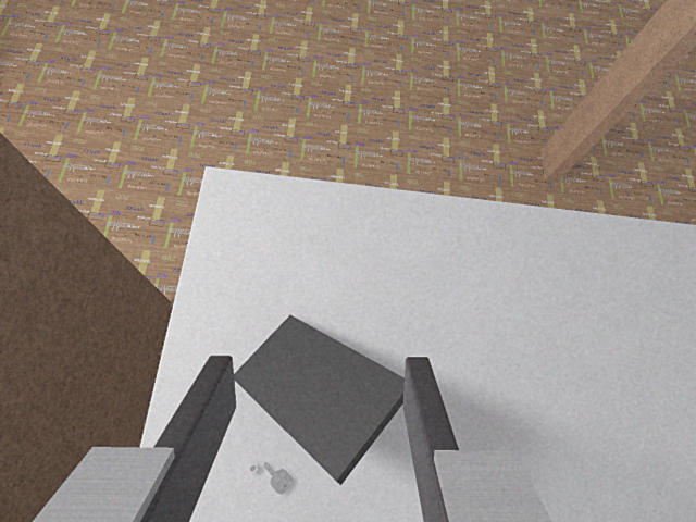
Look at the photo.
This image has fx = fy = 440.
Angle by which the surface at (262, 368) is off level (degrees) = 46
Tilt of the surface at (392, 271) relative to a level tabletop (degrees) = 0
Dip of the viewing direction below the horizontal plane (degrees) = 68
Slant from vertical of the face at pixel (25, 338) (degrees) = 0
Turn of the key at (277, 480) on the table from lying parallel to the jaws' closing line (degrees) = 44
